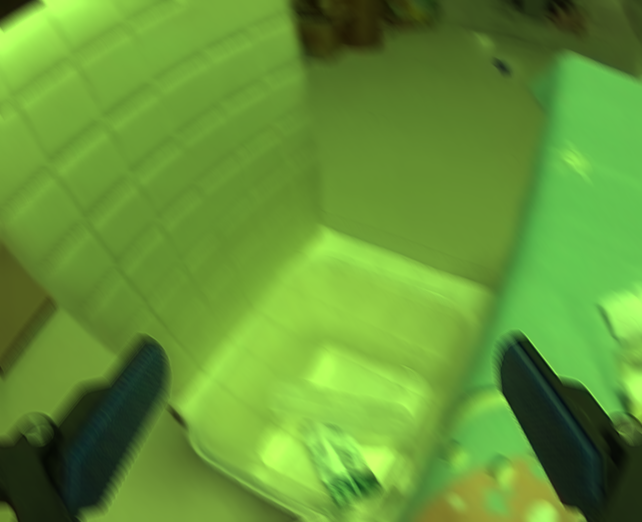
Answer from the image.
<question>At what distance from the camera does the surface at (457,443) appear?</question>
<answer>21.2 cm</answer>
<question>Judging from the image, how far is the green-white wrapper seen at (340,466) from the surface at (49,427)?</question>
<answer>42.9 cm</answer>
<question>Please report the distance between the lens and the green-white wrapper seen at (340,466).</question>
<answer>43.6 cm</answer>
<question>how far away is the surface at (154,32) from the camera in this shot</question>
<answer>31.0 cm</answer>
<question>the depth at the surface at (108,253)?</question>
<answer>35.0 cm</answer>
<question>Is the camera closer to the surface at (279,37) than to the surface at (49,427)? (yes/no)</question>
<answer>no</answer>
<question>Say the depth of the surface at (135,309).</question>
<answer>39.9 cm</answer>
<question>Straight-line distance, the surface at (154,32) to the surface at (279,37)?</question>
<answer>15.7 cm</answer>
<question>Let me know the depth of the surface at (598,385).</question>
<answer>20.9 cm</answer>
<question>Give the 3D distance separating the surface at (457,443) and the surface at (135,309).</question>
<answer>33.4 cm</answer>
